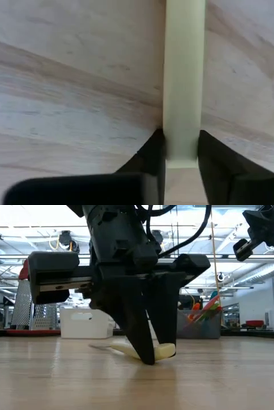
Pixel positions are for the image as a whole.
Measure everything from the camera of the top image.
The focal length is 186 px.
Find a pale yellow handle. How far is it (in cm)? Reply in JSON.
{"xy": [183, 68], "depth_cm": 8.6}
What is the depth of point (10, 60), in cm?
7.7
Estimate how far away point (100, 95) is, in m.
0.091
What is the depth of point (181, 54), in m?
0.084
